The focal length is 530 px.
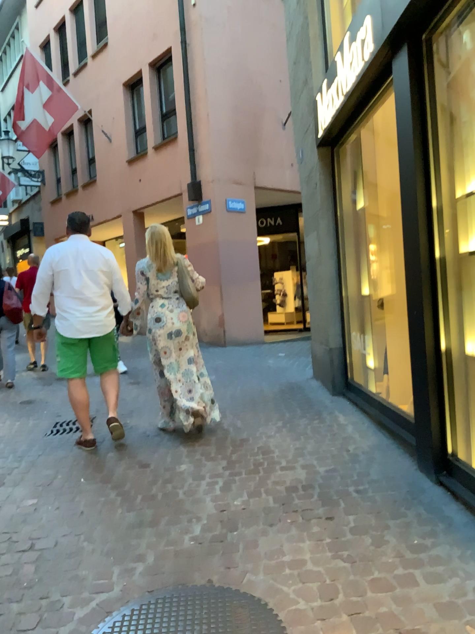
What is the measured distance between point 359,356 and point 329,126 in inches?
76.9

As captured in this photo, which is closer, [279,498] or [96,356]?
[279,498]

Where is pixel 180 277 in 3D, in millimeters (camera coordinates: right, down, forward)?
(-444, -259, 4195)

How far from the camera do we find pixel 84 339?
398 centimetres

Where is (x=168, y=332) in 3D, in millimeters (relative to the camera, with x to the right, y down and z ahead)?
(-534, 170, 4133)

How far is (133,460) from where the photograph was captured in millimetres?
3689

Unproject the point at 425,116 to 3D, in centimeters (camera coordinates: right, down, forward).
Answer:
(104, -106, 290)

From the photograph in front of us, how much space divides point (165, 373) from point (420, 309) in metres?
2.03

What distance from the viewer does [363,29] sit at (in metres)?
3.20

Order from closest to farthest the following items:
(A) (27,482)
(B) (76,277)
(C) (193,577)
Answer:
(C) (193,577), (A) (27,482), (B) (76,277)

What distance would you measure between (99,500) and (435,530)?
184 cm

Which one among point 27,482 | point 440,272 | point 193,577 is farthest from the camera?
point 27,482

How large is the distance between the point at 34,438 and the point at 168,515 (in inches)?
78.3

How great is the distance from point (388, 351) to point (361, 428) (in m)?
0.72

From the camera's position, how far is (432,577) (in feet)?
6.88

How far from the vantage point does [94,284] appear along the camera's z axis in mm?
3891

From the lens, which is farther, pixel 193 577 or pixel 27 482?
pixel 27 482

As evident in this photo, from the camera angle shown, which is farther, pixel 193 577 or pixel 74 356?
pixel 74 356

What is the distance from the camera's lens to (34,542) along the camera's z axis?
2.65m

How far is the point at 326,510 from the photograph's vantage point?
2729mm

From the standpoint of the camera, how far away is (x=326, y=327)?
4969 millimetres

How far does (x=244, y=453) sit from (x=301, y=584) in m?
1.56

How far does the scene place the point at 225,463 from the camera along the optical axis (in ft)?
11.6
